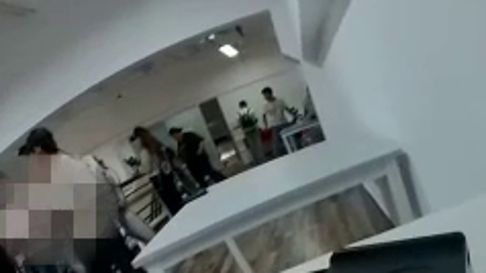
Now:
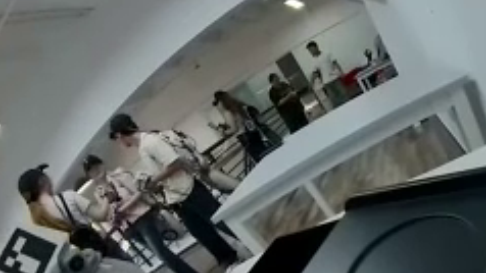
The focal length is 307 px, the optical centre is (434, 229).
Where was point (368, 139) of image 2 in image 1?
[299, 200]
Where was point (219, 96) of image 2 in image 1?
[139, 132]
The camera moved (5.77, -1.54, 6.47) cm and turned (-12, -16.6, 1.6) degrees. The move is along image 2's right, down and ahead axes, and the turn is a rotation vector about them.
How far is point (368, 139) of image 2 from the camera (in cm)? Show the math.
Match in image 1: (299, 200)
Lens distortion: too large to triangulate
Estimated depth ≈ 92.1 cm
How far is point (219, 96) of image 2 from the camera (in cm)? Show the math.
Match in image 1: (139, 132)
Lens distortion: too large to triangulate
Estimated depth ≈ 335.5 cm
